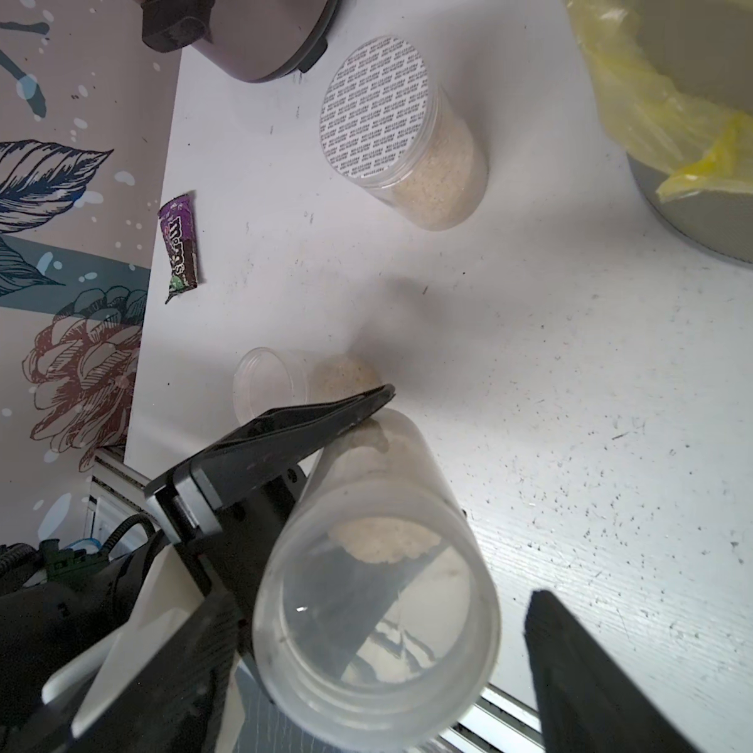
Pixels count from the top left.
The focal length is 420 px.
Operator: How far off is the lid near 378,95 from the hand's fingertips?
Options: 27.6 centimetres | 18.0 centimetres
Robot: 27.6 centimetres
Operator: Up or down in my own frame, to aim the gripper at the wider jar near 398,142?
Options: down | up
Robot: up
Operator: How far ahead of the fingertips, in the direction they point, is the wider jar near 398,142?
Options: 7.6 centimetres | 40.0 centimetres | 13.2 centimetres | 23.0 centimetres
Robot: 23.0 centimetres
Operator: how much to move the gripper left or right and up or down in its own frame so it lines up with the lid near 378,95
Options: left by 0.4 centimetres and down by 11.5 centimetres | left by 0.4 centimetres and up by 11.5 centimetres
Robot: left by 0.4 centimetres and up by 11.5 centimetres
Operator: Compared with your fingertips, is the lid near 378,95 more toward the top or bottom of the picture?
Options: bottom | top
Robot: top
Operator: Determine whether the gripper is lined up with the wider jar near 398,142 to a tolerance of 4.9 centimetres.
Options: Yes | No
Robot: No
